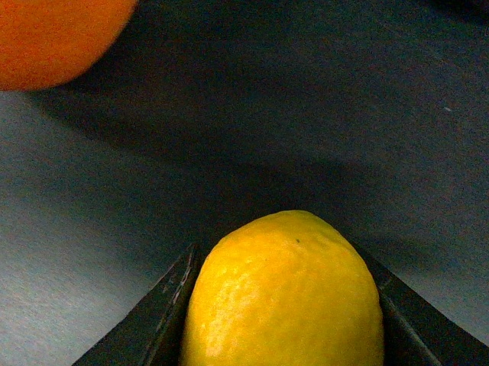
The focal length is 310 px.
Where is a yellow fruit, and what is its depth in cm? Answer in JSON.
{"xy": [286, 295], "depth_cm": 6.6}
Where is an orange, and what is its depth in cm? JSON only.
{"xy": [53, 40], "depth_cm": 8.1}
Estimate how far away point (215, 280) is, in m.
0.073
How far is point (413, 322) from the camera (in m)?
0.066
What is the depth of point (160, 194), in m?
0.117
